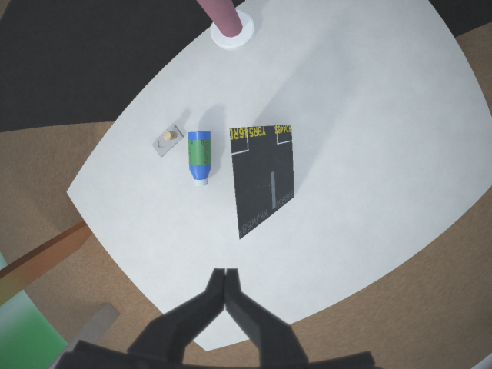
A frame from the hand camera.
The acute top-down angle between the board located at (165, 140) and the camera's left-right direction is 37 deg.
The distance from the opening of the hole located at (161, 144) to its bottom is 3 mm.
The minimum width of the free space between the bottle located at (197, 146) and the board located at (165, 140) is 22 mm.
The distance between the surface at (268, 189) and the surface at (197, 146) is 164 mm.
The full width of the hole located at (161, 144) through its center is 19 mm.
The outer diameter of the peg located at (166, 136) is 19 mm.
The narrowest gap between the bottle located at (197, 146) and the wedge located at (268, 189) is 77 mm.
